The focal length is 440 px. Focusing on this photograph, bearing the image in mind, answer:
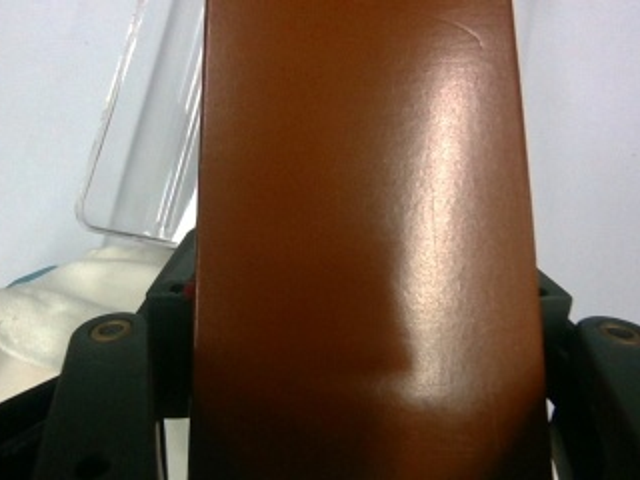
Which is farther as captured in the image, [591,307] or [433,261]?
[591,307]

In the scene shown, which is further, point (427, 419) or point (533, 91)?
point (533, 91)

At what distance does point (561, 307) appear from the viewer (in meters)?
0.080

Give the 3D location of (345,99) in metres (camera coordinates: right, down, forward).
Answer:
(0.004, -0.024, 0.075)

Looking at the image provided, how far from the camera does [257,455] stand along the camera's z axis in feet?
0.221

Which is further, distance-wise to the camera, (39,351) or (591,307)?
(591,307)

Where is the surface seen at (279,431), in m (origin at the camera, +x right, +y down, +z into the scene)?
(-0.007, 0.030, 0.068)

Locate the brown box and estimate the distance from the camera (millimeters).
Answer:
(365,231), 72 millimeters

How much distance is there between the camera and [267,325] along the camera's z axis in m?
0.070

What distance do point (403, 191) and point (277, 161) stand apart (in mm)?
22

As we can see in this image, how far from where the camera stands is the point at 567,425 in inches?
2.90

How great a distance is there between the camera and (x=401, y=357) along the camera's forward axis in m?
0.070

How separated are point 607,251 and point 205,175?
236mm

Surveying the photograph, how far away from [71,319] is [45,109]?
196mm

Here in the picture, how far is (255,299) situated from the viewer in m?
0.070

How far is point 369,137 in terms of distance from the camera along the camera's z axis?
74 mm

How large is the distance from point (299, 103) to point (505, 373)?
0.184 ft

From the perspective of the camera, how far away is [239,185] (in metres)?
0.072
